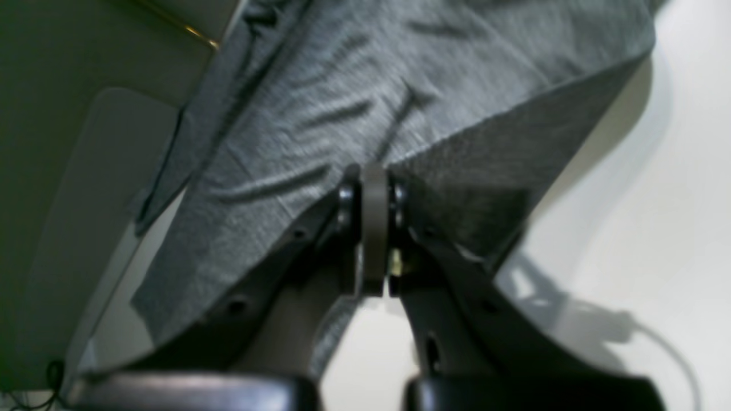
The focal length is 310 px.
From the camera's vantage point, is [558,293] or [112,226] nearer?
[558,293]

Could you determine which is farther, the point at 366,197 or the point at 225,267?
the point at 225,267

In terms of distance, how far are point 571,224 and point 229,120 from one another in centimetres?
36.9

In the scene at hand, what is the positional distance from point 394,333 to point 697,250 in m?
0.158

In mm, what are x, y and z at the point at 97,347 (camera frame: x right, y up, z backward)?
(-450, -229, -502)

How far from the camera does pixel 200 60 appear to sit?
0.448 meters

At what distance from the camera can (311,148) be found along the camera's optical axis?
28.2cm

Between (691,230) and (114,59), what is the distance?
0.571 metres

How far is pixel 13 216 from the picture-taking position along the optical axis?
0.416m

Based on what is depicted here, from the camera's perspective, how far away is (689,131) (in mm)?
135

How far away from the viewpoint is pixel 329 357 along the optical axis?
23.4 centimetres

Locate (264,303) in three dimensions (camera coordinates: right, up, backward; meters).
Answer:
(-0.022, -0.019, -0.063)

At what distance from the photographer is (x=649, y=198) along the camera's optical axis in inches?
5.51

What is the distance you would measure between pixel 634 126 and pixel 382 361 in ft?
0.637

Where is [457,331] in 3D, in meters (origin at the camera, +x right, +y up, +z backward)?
(0.018, -0.025, -0.064)

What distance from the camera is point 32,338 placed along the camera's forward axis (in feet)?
1.721

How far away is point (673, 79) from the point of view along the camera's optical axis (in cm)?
14.1

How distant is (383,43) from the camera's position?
251 millimetres

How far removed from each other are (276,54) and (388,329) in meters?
0.302

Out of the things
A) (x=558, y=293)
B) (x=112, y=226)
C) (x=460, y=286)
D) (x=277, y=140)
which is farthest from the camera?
(x=112, y=226)

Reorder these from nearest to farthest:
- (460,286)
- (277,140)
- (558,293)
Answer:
(460,286) < (558,293) < (277,140)

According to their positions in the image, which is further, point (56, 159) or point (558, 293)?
point (56, 159)

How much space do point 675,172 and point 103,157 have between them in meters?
0.608
